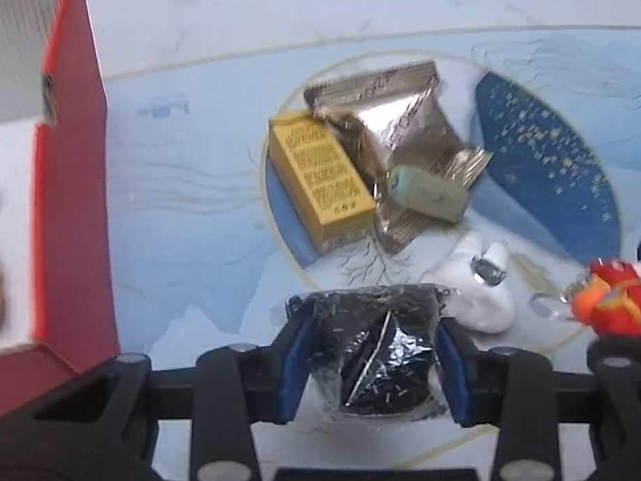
1. Moving sideways at a steady speed, the red-sided box at (x=72, y=179) would exit the picture quickest by heading which way, right or left?
left
2. If the red-sided box at (x=72, y=179) were pushed a little toward the left edge of the frame, would it get farther from the centre?
yes
3. Passing an item from the spot of the black speckled packet at (x=379, y=358) to the spot of the white plush pouch, which image direction does it move: right or left?
right
4. Does `assert z(the black speckled packet at (x=379, y=358)) <= z(the white plush pouch)` pass, with z the distance along the camera's optical axis?
yes
5. Suppose the pale green case at (x=427, y=193) gets nudged to the left in the picture; would it end up more centred?
yes
